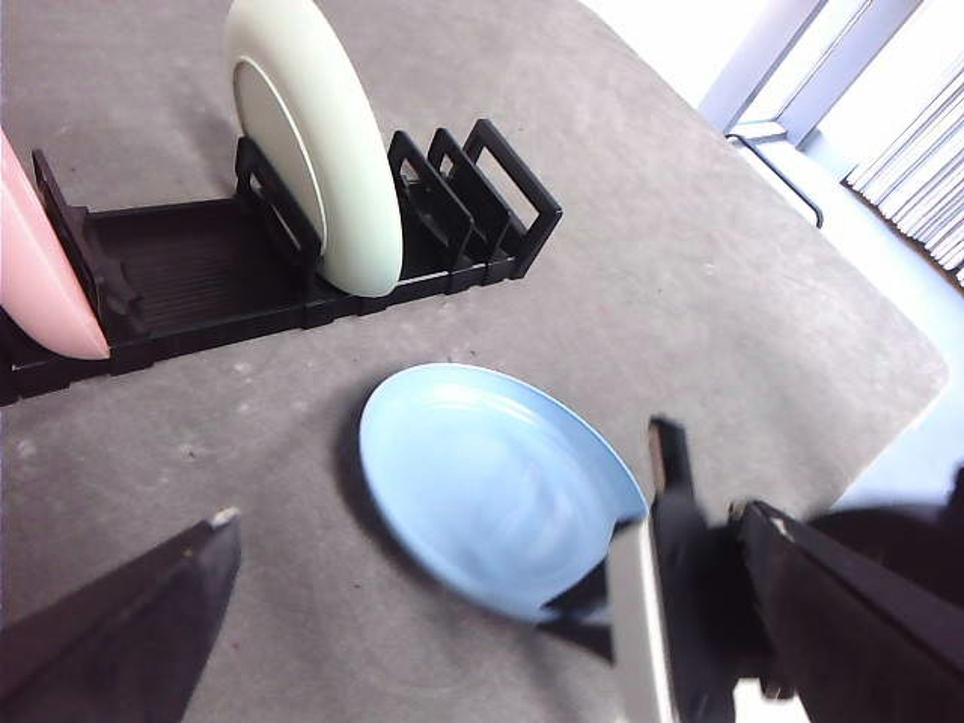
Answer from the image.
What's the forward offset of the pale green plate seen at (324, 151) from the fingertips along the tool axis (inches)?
Roughly 10.3 inches ahead of the tips.
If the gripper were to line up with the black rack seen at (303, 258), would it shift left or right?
My answer: left.
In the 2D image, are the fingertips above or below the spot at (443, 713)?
In the 2D image, the fingertips are above the spot at (443, 713).
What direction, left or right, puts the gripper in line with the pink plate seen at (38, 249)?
Looks like left.
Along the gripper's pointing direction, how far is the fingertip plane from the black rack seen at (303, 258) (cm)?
Something like 34.0 centimeters.
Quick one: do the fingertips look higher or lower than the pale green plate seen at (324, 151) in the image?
The fingertips are lower in the image.
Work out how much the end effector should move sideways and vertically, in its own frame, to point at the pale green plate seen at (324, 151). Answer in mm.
Go 87 millimeters left and 49 millimeters up.
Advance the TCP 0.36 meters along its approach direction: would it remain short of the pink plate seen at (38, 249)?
no
